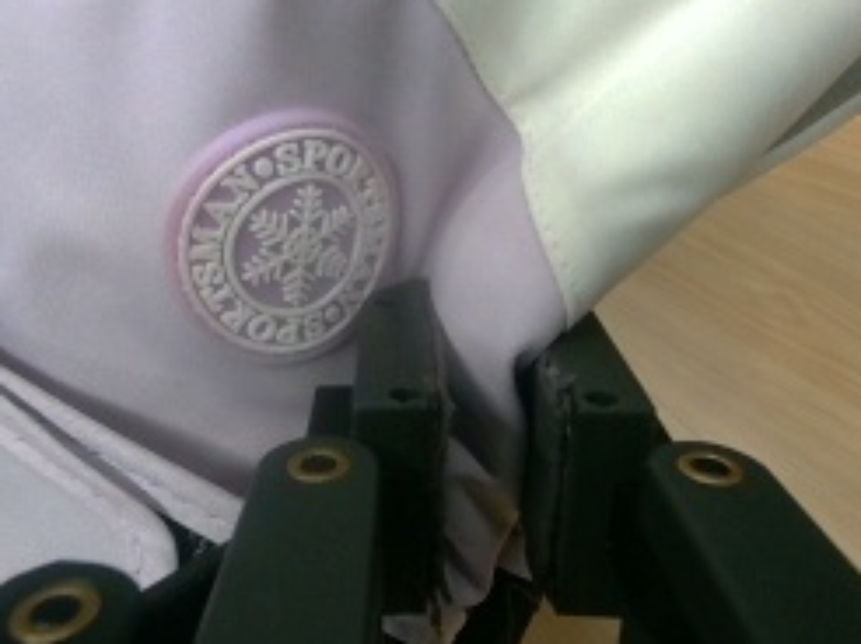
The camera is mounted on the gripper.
The round snowflake badge width? [metres] 0.025 m
How far is the round snowflake badge from me, looking through this camera? [metres] 0.091 m
